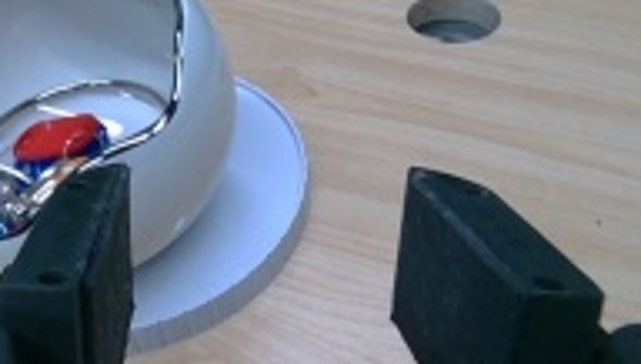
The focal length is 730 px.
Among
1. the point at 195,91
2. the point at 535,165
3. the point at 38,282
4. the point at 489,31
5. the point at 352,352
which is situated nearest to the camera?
the point at 38,282

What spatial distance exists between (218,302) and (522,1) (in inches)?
10.32

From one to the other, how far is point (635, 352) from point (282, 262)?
0.728ft

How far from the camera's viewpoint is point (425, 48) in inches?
15.68

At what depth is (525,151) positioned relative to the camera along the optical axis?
1.114ft

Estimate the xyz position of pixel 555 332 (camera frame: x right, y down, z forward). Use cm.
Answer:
(2.4, 1.5, 7.8)

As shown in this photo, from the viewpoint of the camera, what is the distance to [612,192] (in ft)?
1.057

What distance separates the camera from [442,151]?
0.341m

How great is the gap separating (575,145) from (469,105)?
0.051 metres

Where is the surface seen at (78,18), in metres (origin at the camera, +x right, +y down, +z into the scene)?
(-0.102, -0.069, 0.295)

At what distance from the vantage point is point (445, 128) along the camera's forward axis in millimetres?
353

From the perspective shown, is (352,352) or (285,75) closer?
(352,352)

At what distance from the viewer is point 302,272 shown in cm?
29.2

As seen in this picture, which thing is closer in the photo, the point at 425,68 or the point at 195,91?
the point at 195,91

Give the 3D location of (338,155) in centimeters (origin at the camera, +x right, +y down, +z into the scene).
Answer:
(0.7, -1.2, 34.0)

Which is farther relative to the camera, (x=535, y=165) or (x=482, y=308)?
(x=535, y=165)

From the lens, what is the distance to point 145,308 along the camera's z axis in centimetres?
26.2

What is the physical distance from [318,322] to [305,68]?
160 mm

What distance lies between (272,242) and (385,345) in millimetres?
57

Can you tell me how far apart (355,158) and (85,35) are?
133 millimetres

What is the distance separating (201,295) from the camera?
26.6 centimetres

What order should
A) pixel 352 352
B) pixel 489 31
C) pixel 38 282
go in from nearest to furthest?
pixel 38 282 < pixel 352 352 < pixel 489 31

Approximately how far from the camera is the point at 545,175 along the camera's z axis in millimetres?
329
